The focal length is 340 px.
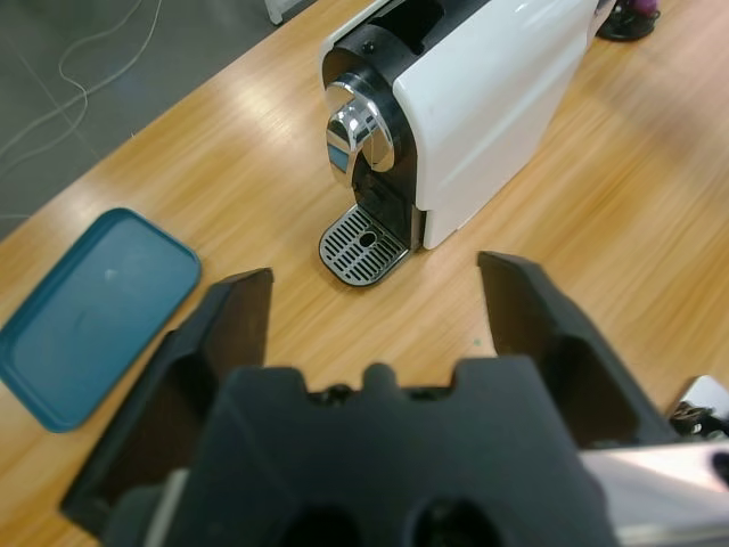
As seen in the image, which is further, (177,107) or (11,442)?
(177,107)

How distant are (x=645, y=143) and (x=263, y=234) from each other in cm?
47.1

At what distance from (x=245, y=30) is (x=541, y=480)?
83.20 inches

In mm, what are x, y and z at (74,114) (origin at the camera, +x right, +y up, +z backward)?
(-1390, 845, -1540)

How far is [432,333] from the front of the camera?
1.168ft

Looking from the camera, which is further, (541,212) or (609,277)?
(541,212)

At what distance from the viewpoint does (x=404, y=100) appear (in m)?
0.186

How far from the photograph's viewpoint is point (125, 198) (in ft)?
1.436

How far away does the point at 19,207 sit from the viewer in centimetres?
140.8

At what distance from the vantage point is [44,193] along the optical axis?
1.420 m

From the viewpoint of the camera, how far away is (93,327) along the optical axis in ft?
1.268

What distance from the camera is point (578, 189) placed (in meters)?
0.389

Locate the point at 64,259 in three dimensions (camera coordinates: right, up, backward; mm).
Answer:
(-375, 44, -406)

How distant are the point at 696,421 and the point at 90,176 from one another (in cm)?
73.5

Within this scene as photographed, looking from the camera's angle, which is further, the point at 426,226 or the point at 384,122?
the point at 426,226

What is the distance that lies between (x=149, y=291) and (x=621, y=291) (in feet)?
1.712

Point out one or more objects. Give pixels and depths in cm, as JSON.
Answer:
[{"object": "coffee machine", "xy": [456, 125], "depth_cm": 21.3}]

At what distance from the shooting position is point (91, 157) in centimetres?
145.2
